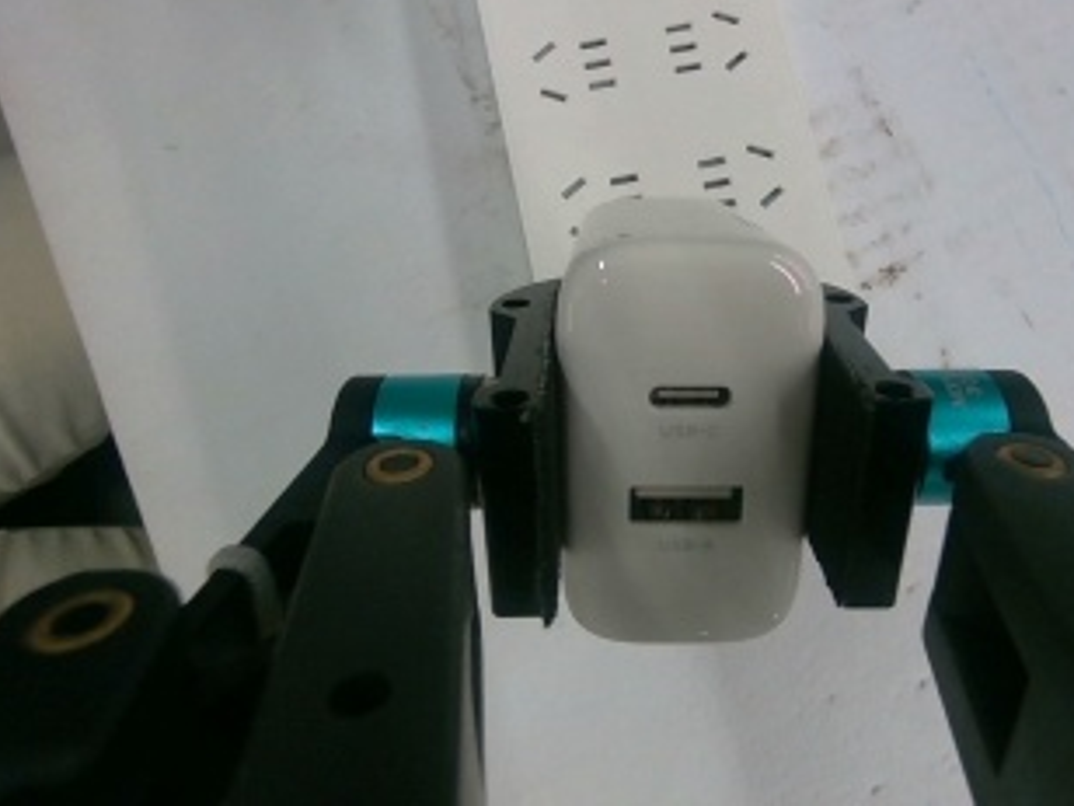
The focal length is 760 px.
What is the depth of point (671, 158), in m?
0.21
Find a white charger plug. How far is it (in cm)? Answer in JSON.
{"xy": [688, 326], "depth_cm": 9.7}
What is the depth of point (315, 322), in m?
0.23
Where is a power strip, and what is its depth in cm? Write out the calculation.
Position in the image: (643, 75)
Opposite edges: (503, 123), (807, 123)
Span in pixels = 807 - 503 = 304 px
Physical span: about 8.6 cm
Distance from the camera = focal length * physical span / span in pixels = 760 * 8.6 / 304 = 21.5 cm
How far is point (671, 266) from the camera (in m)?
0.10
